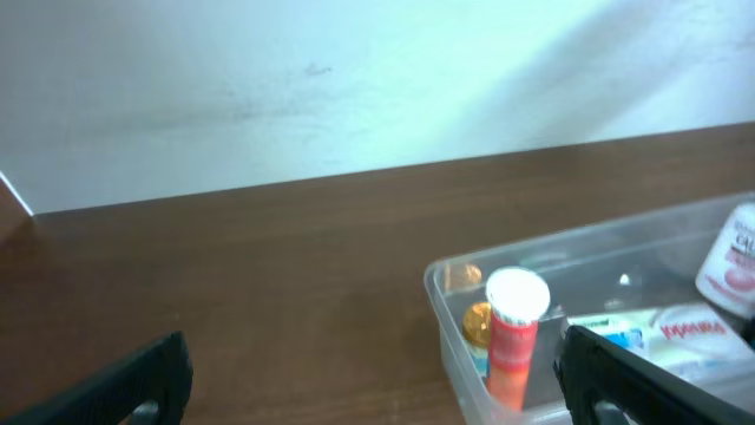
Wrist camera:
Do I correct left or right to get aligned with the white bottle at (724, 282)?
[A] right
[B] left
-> A
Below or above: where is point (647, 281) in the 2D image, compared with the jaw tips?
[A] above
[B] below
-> A
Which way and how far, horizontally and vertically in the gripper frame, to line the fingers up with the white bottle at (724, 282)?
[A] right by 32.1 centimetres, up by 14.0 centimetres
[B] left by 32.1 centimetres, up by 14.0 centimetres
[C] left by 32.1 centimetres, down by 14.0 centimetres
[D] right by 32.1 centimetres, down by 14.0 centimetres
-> D
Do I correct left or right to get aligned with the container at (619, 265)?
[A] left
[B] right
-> B
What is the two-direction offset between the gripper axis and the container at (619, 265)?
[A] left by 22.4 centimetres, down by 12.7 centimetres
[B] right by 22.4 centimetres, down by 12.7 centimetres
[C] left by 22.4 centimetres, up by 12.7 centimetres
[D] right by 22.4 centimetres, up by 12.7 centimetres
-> B
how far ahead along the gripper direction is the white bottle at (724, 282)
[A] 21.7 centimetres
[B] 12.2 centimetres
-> A
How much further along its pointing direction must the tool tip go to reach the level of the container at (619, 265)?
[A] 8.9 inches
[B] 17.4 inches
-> A
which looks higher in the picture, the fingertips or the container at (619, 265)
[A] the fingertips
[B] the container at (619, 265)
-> B
